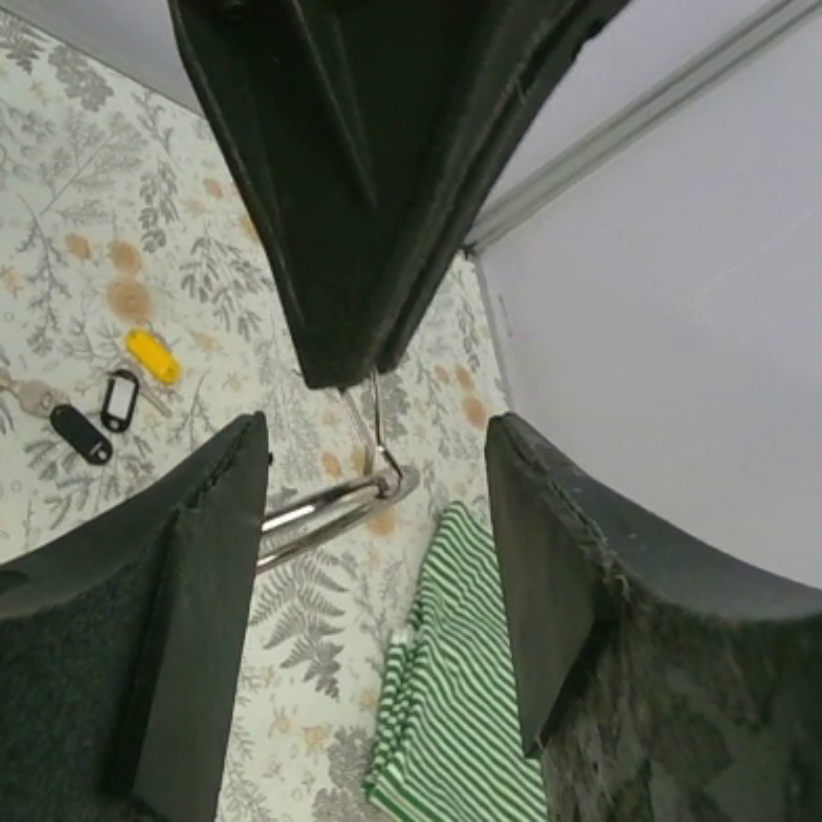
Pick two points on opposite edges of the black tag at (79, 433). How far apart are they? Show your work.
Real size ≈ 4.7 cm
Edges: (55, 408), (106, 460)
Size in pixels = √((106 - 55)² + (460 - 408)²) = 73 px
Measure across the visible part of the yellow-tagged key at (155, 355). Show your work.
Real size ≈ 4.8 cm
Edges: (131, 331), (179, 379)
Size in pixels = √((179 - 131)² + (379 - 331)²) = 68 px
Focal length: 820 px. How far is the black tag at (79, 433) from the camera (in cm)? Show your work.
Distance from the camera = focal length · real size / size in pixels = 820 · 4.7 / 73 = 52.8 cm
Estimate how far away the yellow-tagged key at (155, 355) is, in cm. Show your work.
Distance from the camera = focal length · real size / size in pixels = 820 · 4.8 / 68 = 57.9 cm
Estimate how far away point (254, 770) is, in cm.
50.3
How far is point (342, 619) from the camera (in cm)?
61.0
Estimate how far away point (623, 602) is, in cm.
7.3
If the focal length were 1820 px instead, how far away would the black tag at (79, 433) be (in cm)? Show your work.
Distance from the camera = focal length · real size / size in pixels = 1820 · 4.7 / 73 = 117.2 cm
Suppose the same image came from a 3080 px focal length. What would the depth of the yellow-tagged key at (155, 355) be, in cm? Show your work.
Distance from the camera = focal length · real size / size in pixels = 3080 · 4.8 / 68 = 217.4 cm
